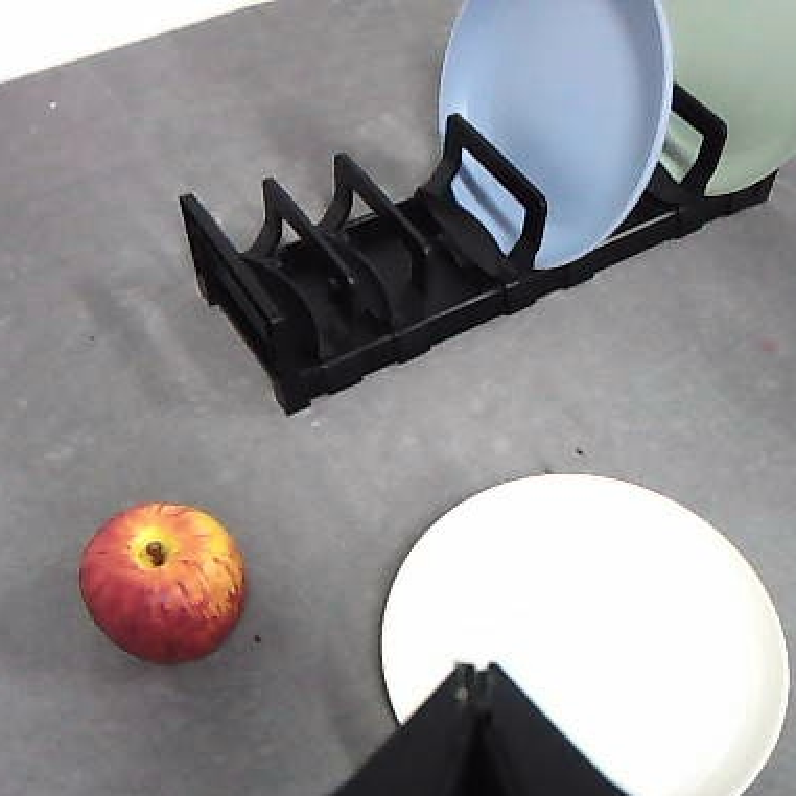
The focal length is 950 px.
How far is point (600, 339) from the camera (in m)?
0.620
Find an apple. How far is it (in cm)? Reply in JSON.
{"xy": [161, 565], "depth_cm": 44.1}
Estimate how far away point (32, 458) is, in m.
0.541
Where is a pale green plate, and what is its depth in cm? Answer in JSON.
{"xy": [761, 61], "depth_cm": 63.2}
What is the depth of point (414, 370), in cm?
59.6
